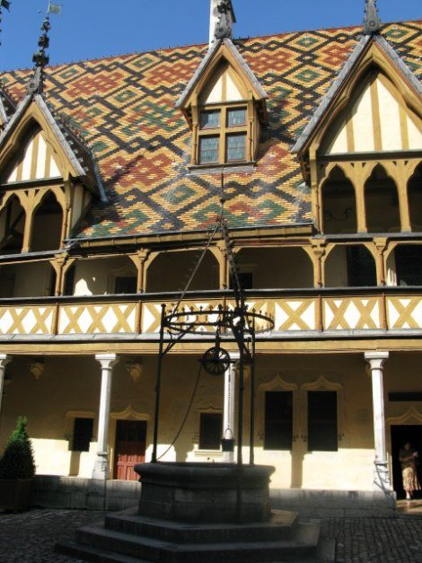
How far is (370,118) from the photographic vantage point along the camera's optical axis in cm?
1541

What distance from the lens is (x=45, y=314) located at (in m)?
15.9

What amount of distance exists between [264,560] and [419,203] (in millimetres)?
11267

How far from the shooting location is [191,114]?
61.6 feet

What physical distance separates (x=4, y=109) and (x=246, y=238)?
32.3 ft

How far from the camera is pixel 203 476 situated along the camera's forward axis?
820cm

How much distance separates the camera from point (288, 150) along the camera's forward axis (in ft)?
59.0

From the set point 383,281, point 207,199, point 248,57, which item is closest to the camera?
point 383,281

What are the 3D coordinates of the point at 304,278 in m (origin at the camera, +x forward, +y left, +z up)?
(16.16, -2.44, 0.07)

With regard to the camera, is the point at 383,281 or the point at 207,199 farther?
the point at 207,199

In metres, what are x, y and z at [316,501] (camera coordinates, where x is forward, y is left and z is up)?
(13.07, -2.22, -4.62)

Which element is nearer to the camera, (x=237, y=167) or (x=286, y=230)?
(x=286, y=230)

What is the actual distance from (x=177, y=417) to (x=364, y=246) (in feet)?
21.4

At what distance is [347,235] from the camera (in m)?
14.4

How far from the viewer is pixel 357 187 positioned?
48.7 ft

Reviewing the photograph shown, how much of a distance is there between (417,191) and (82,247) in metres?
8.83

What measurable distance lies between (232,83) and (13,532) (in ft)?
44.2

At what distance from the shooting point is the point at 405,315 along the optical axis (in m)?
13.7

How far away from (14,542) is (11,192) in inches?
415

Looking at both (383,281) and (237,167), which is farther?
(237,167)

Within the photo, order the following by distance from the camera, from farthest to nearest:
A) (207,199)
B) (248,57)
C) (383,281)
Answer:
(248,57)
(207,199)
(383,281)

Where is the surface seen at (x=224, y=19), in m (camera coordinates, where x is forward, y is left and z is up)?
(19.05, -0.43, 8.03)

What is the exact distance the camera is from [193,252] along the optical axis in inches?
650
